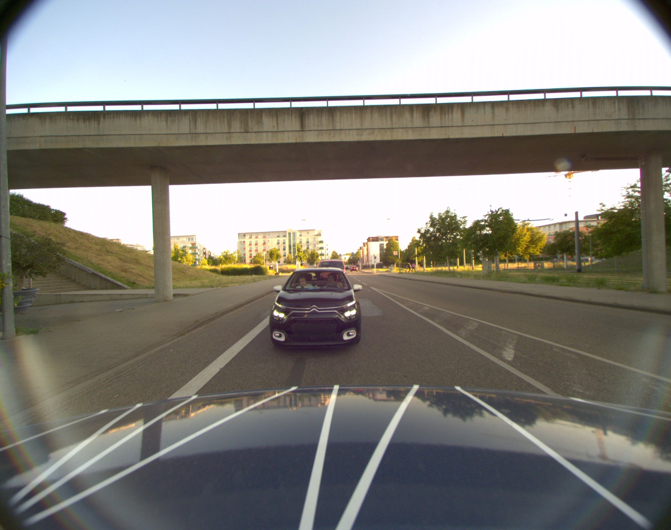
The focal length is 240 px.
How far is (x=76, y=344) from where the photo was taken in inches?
199

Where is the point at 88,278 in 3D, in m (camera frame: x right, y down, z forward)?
(-15.17, 0.68, 14.39)

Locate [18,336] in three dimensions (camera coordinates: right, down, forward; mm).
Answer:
(-7102, 1530, 5261)

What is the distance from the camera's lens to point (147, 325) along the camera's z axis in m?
6.38

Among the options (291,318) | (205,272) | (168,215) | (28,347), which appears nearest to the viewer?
(291,318)

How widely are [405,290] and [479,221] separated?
11.0 m

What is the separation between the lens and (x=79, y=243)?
18430 mm

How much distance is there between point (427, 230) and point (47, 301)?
98.7 feet

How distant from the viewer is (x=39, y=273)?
8.27 m

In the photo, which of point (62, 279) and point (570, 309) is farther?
point (62, 279)

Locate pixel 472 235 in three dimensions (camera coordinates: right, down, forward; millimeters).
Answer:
(11507, -2761, 20037)

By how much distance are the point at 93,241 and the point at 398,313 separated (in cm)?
2667

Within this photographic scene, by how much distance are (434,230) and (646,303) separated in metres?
21.1

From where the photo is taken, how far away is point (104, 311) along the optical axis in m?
8.74

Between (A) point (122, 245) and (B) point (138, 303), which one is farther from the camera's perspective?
(A) point (122, 245)

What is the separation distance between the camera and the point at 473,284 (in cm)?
1627

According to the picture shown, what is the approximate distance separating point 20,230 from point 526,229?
202 feet

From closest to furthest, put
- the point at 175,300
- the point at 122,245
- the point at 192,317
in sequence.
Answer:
1. the point at 192,317
2. the point at 175,300
3. the point at 122,245

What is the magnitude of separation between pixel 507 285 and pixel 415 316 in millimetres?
11420

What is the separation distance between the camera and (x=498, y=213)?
19.7 meters

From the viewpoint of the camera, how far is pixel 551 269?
3009cm

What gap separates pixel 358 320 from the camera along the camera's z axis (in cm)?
417

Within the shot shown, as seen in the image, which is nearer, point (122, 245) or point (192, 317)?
point (192, 317)
